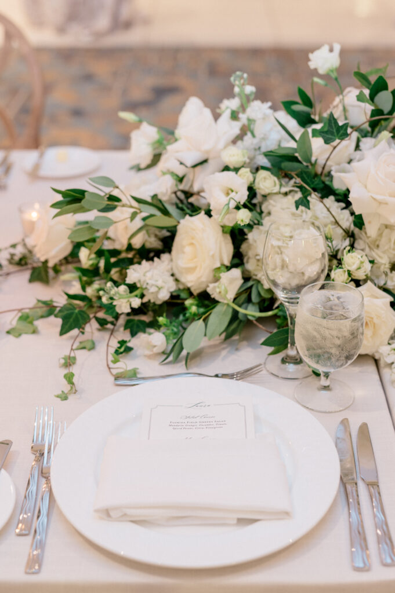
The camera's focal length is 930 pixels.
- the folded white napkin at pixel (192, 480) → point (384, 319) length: 14.2 inches
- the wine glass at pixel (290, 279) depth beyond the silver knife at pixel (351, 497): 7.4 inches
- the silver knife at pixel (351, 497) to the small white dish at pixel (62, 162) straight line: 44.8 inches
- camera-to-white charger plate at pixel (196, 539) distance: 36.4 inches
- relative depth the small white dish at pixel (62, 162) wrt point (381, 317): 28.9 inches
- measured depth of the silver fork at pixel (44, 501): 39.0 inches
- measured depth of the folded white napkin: 38.0 inches
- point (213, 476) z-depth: 38.2 inches
